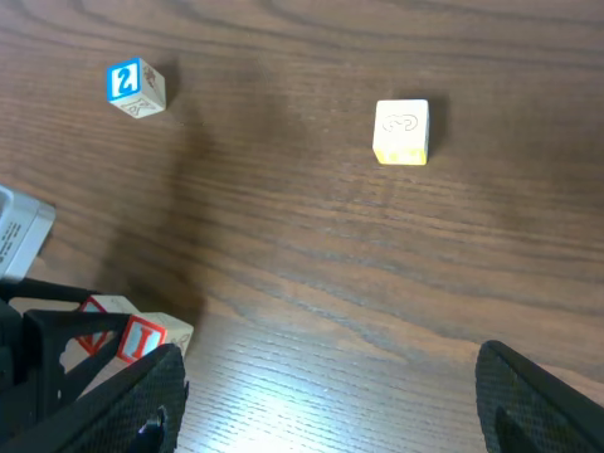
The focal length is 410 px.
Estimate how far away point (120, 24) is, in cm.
35.4
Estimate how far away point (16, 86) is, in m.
0.375
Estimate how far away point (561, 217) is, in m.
0.231
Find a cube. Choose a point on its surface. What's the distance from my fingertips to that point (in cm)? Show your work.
Where the fingertips would meet: at (323, 374), depth ≈ 9.5 cm
Cube: at (402, 113), depth ≈ 23.7 cm
Ahead = object depth − fingertip depth = 23.7 − 9.5 = 14.2 cm
Right of the fingertips ≈ 4.5 cm
Down from the fingertips ≈ -9.9 cm
Total distance = √(ahead² + right² + down²) = √(14.2² + 4.5² + (-9.9)²) = 17.9 cm
